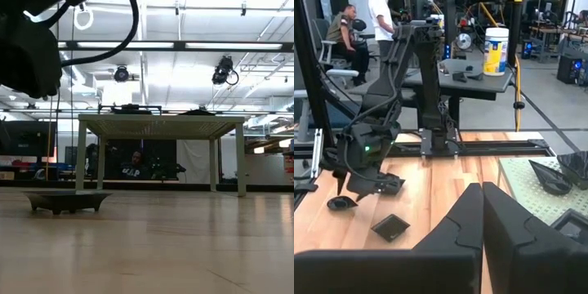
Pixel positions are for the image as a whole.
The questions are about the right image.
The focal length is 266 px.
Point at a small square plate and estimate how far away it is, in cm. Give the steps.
Position in the image: (391, 226)
Edge pixels: (381, 236), (400, 217)
Size in pixels = sqrt((400 - 381)^2 + (236 - 217)^2) = 27 px
Actual size: about 5.8 cm
Distance = focal length * actual size / size in pixels = 266 * 5.8 / 27 = 57.1 cm
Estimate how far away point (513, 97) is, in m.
3.799
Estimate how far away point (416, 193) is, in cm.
69.1
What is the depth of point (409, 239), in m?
0.558
